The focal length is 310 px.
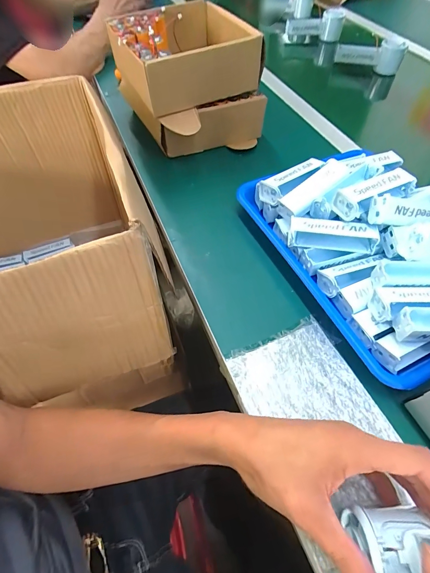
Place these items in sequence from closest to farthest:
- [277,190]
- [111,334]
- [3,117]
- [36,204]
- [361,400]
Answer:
[361,400], [111,334], [277,190], [3,117], [36,204]

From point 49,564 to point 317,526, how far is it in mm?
284

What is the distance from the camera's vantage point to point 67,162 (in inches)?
23.76

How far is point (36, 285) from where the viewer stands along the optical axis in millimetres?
290

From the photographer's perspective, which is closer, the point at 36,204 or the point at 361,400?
the point at 361,400

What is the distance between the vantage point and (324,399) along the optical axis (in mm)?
314

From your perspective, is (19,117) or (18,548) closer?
(18,548)

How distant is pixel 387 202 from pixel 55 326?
378 mm

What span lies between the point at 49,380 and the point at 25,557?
160mm

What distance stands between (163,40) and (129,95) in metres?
0.169

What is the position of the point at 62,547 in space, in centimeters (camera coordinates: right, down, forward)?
(-16.2, 27.7, 33.2)

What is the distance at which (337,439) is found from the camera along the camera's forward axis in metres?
0.224

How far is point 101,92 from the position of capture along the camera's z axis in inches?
27.08

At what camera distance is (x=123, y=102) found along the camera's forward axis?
623 millimetres

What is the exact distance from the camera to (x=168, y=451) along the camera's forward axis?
0.896ft

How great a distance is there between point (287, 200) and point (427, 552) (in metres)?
0.353

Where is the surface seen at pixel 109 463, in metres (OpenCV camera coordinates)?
(-0.097, 0.163, 0.287)

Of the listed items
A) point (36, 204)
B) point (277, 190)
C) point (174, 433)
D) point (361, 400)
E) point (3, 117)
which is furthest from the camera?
point (36, 204)

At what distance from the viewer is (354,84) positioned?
78.7 cm

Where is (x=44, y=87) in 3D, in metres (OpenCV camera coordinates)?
(-0.263, -0.308, 0.484)

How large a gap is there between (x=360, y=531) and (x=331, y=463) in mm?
61

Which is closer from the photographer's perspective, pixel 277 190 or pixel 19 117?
pixel 277 190

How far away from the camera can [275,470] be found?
22.6cm
